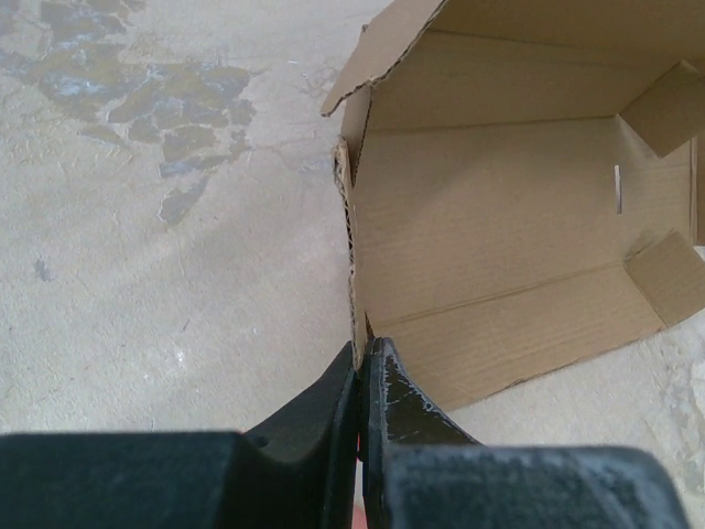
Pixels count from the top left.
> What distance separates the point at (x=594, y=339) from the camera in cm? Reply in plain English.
About 24.7 cm from the camera.
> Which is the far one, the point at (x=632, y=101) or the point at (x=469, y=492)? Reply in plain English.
The point at (x=632, y=101) lies farther out.
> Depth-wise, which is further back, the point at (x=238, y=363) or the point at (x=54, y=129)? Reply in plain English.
The point at (x=54, y=129) is farther.
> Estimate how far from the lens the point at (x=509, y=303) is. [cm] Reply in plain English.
The camera is 24.0 cm from the point at (x=509, y=303).
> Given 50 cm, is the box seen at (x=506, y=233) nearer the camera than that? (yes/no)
Yes
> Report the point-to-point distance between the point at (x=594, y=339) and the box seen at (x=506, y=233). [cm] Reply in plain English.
About 7.9 cm.
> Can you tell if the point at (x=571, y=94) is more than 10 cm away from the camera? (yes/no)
Yes
